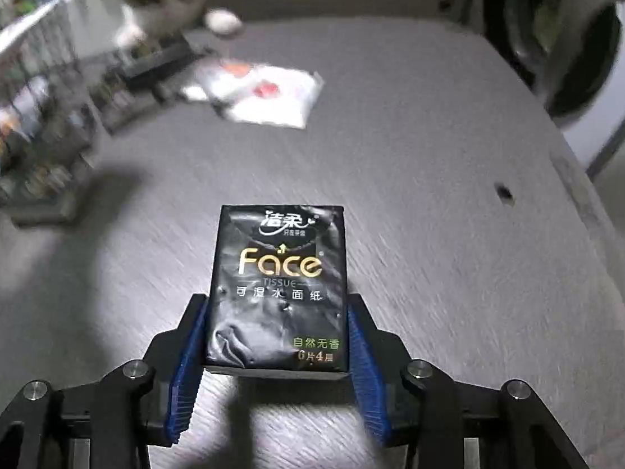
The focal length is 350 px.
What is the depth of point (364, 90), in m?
0.264
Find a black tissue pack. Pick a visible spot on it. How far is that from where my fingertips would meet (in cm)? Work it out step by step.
Where the fingertips would meet: pixel (276, 305), depth ≈ 12.9 cm
Black tissue pack: pixel (275, 321), depth ≈ 10.5 cm
Forward = object depth - fingertip depth = 10.5 - 12.9 = -2.4 cm
Right of the fingertips ≈ -0.1 cm
Down from the fingertips ≈ -0.1 cm
Distance = √(forward² + right² + down²) = √((-2.4)² + (-0.1)² + (-0.1)²) = 2.4 cm
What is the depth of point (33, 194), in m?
0.199
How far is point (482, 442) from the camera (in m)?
0.060
